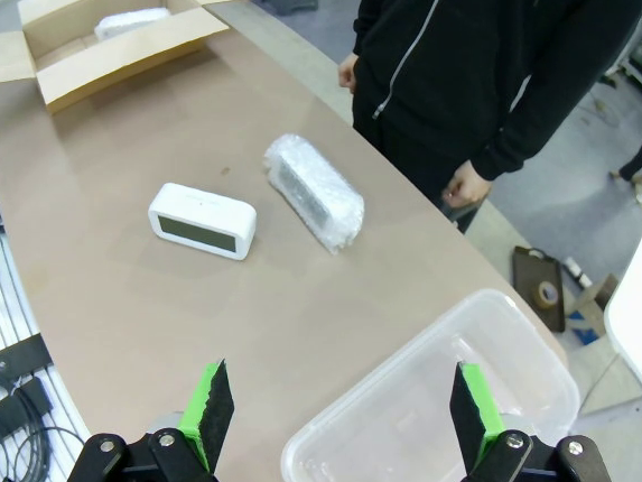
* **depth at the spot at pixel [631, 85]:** 3221 millimetres.
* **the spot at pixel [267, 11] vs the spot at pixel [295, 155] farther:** The spot at pixel [267, 11].
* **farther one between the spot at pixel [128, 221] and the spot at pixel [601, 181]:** The spot at pixel [601, 181].
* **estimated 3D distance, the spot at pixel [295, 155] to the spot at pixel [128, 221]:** 261 millimetres.
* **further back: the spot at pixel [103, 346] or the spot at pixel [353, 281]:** The spot at pixel [353, 281].
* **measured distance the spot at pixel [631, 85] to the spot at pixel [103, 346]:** 4880 millimetres.
